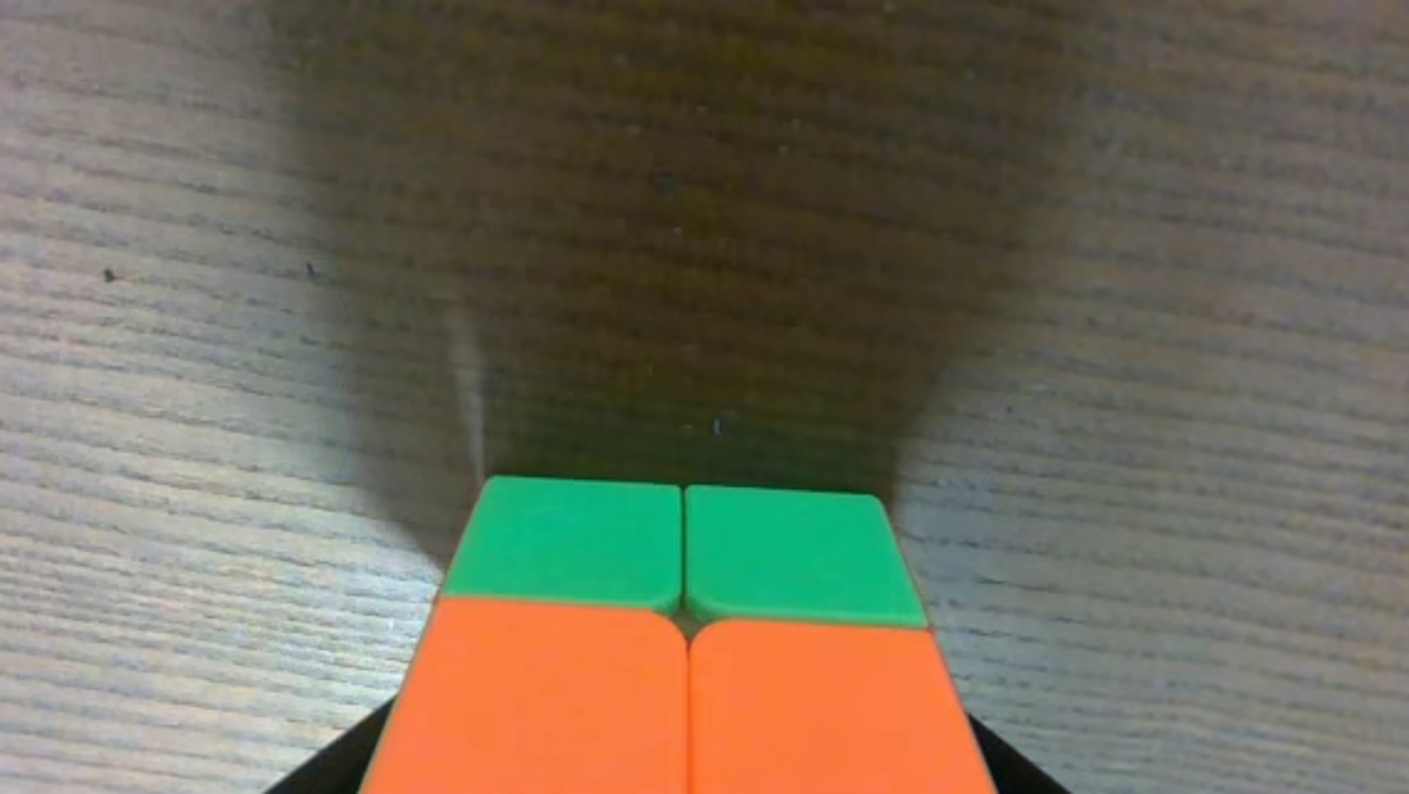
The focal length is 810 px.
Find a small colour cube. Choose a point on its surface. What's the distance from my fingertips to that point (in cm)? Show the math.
Where the fingertips would meet: pixel (651, 730), depth ≈ 9.5 cm
Small colour cube: pixel (792, 552), depth ≈ 9.0 cm
Ahead = object depth - fingertip depth = 9.0 - 9.5 = -0.5 cm
Right of the fingertips ≈ 1.6 cm
Down from the fingertips ≈ -2.2 cm
Straight-line distance = √(ahead² + right² + down²) = √((-0.5)² + 1.6² + (-2.2)²) = 2.8 cm
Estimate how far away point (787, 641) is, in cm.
7.9
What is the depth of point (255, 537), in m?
0.11
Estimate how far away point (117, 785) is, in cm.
13.1
